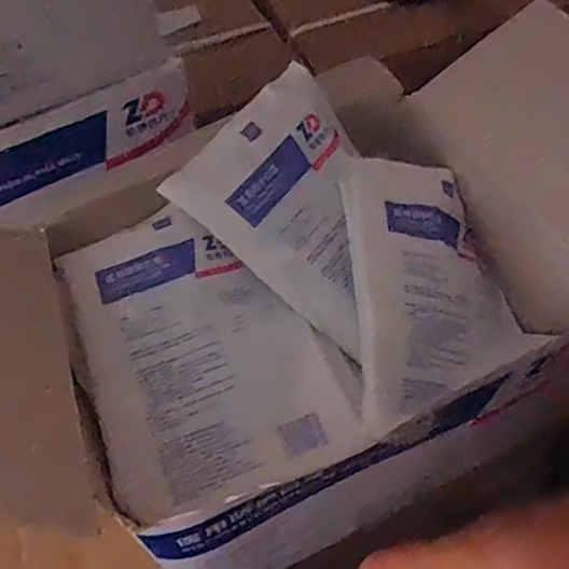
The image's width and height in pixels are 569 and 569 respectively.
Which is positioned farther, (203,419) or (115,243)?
(115,243)

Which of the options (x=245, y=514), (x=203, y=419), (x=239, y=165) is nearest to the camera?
(x=245, y=514)

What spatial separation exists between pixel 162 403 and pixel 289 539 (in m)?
0.135

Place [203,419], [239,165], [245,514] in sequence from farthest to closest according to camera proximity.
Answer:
1. [239,165]
2. [203,419]
3. [245,514]

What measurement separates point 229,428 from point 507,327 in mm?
190

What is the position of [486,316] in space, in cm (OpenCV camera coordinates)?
(12.6, 2.0, 37.8)

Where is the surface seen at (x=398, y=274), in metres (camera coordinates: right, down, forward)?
(0.065, -0.006, 0.345)

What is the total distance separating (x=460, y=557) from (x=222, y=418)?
0.476ft

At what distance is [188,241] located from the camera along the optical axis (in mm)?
368

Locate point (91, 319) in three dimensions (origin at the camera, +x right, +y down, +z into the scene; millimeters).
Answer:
(-109, 20, 344)

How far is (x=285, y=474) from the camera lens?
0.313 meters

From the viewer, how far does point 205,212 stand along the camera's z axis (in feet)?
1.146

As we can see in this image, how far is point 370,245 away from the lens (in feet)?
1.151

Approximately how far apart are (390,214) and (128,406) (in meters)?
0.188

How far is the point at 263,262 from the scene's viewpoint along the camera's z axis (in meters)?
0.353

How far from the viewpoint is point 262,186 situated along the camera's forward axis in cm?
35.9

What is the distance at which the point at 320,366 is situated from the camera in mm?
340

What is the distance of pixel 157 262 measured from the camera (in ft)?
1.187

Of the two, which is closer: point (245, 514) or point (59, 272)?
point (245, 514)

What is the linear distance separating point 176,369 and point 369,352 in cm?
10.7

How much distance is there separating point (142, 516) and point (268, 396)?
88 mm

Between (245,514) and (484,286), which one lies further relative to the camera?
(484,286)

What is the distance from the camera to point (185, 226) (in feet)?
1.219
